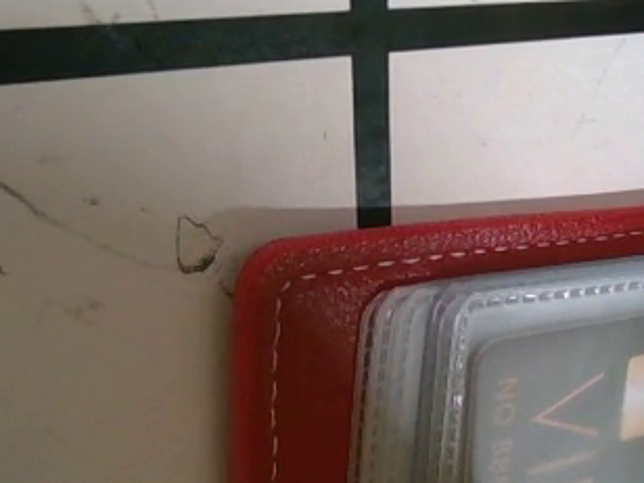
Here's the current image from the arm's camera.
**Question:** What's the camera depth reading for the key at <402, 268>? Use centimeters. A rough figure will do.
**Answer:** I can't tell, because I don't see any key.

